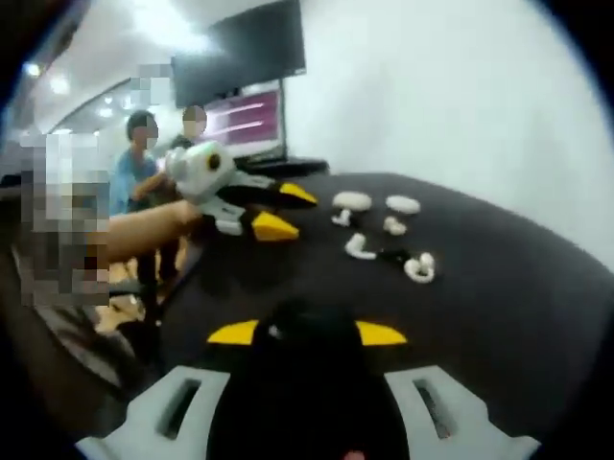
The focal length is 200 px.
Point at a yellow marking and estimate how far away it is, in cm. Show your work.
Location: (270, 227)
Opposite edges: (252, 226), (293, 226)
Size in pixels = 293 - 252 = 41 px
True size ≈ 4.4 cm
Distance from the camera = focal length × true size / size in pixels = 200 × 4.4 / 41 = 21.5 cm
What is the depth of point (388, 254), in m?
0.19
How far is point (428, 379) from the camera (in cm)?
4.1
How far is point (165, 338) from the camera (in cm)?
10.4
